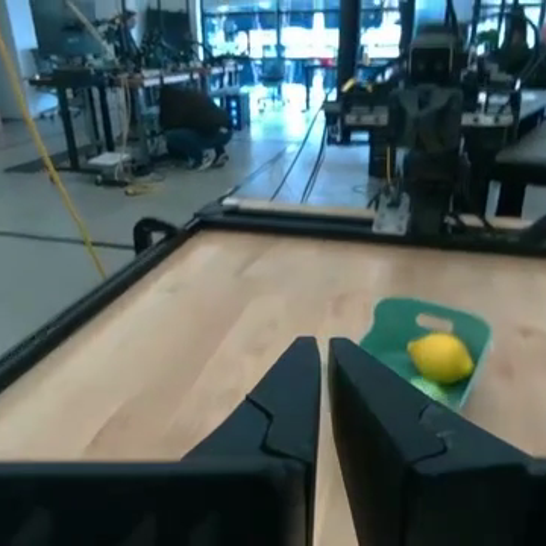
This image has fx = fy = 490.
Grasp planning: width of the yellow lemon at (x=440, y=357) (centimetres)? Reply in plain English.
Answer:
The yellow lemon at (x=440, y=357) is roughly 4.2 cm across.
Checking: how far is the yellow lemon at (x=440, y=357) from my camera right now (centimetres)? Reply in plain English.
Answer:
From where the picture was taken, the yellow lemon at (x=440, y=357) is about 40.7 cm away.
